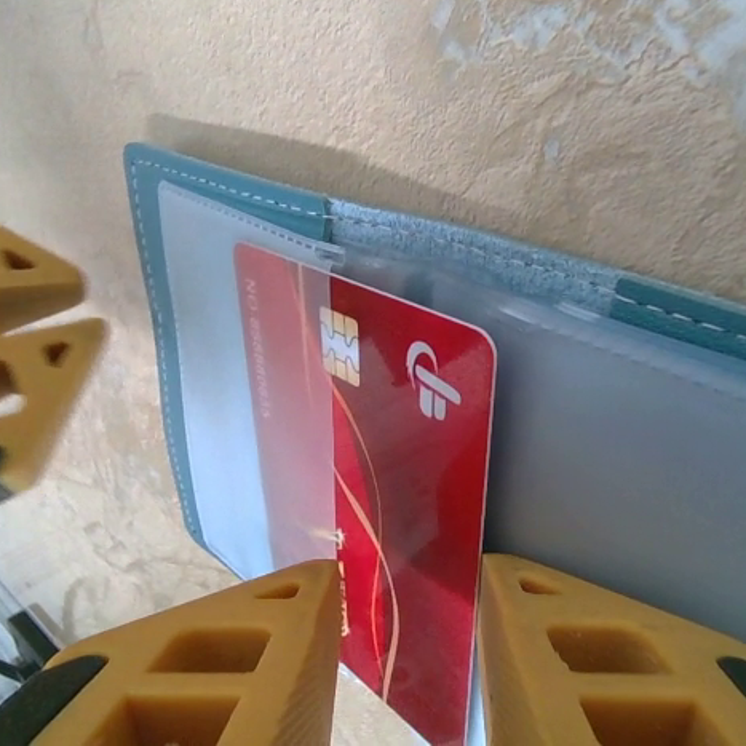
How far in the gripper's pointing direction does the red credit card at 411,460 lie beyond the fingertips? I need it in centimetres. About 0.7 centimetres.
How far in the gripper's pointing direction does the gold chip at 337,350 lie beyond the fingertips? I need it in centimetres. About 1.7 centimetres.
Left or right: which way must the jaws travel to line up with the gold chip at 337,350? Left.
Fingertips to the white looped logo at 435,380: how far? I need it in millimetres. About 33 millimetres.
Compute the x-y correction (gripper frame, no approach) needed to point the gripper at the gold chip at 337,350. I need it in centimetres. Left 1.1 centimetres / up 3.0 centimetres.
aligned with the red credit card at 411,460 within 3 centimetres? Yes.
